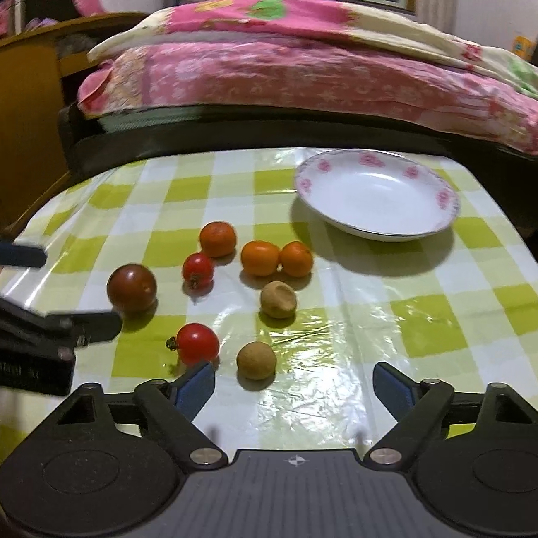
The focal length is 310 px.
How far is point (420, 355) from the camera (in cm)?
21.2
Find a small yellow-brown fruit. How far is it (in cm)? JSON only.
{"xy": [255, 359], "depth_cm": 19.1}
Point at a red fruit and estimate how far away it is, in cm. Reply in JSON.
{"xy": [196, 342], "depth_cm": 18.8}
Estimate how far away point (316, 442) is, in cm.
17.2
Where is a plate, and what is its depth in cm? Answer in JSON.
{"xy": [373, 195], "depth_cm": 33.7}
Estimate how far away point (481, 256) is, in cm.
28.2
